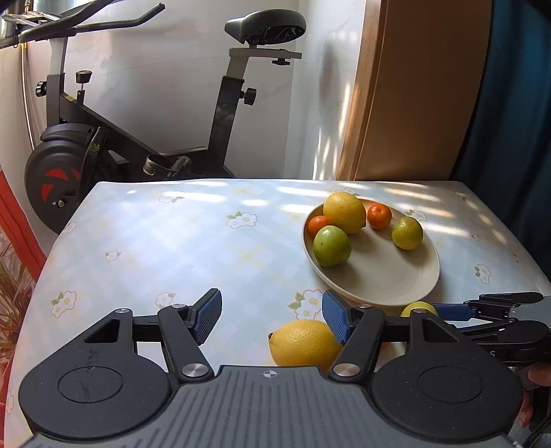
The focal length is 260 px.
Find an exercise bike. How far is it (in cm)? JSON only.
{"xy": [83, 150], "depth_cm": 61.8}
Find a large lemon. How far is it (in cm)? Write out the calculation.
Location: (345, 210)
Edge pixels: (329, 195), (362, 227)
Size in the image = sqrt((362 - 329)^2 + (227 - 195)^2) = 46 px
Real size ≈ 6.2 cm
Depth = focal length * real size / size in the image = 260 * 6.2 / 46 = 35.0 cm
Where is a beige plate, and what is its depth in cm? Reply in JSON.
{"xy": [383, 274], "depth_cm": 30.7}
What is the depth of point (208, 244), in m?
0.334
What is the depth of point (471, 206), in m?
0.459
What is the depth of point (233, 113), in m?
0.684
